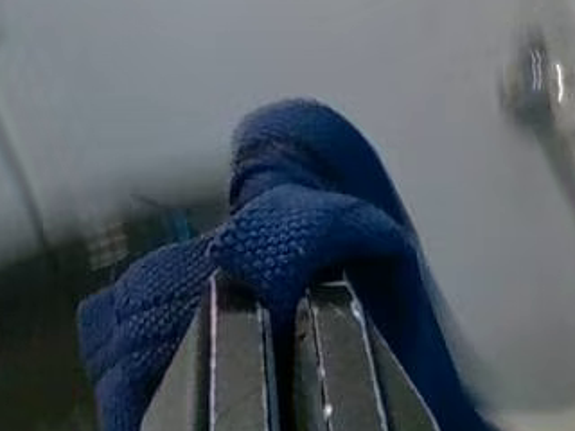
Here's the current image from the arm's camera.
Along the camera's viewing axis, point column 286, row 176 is 0.12 m out.
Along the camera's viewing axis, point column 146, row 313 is 0.11 m out.
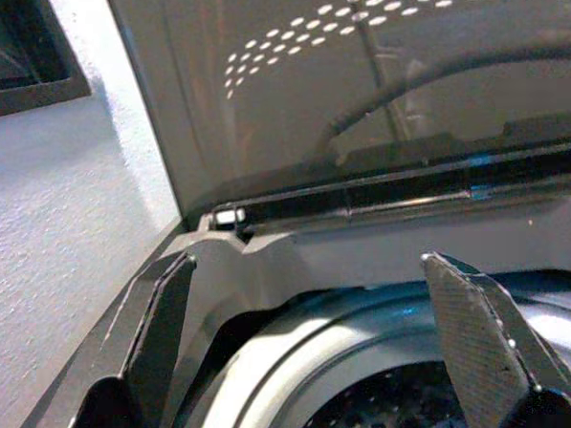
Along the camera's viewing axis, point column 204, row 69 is 0.35 m out.
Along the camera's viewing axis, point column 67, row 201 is 0.43 m out.
